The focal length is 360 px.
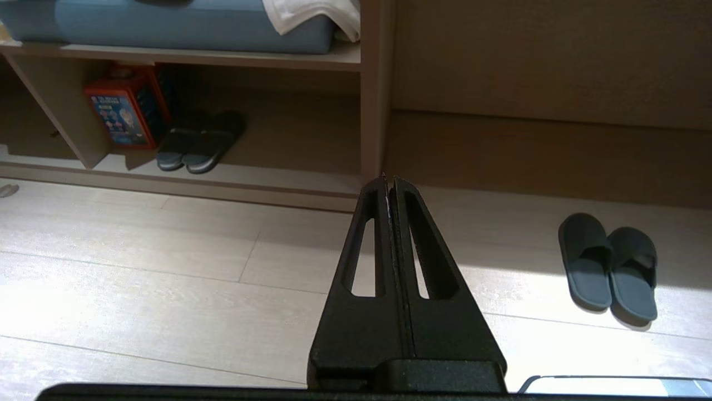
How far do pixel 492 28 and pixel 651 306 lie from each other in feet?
2.775

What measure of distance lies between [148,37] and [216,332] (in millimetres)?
630

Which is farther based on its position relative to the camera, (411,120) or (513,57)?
(411,120)

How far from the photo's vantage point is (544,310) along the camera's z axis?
0.792m

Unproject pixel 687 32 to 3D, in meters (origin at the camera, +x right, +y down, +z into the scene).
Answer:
(0.936, -0.484, 1.023)

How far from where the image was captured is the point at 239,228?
3.183 ft

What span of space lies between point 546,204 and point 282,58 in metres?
0.786

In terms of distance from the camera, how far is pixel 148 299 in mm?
832

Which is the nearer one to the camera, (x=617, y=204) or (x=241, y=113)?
(x=617, y=204)

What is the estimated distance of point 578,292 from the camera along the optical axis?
0.802m

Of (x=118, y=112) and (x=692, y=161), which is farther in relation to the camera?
(x=692, y=161)

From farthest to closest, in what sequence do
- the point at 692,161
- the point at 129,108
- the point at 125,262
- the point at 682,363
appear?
the point at 692,161 > the point at 129,108 > the point at 125,262 > the point at 682,363

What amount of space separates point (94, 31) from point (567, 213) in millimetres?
1202

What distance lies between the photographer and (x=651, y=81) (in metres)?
1.129

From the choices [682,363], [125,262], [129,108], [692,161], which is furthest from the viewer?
[692,161]

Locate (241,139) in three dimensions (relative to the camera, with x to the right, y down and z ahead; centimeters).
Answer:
(-35.7, -19.9, 112.1)

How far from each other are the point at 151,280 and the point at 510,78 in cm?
120.8

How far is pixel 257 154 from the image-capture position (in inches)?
42.06

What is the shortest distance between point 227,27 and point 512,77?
90.6 centimetres

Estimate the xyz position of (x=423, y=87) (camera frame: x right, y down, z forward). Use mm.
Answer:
(232, -406, 1261)

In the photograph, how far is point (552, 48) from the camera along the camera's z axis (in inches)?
43.53

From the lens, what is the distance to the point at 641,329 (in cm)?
75.8

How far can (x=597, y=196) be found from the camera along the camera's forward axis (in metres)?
1.019
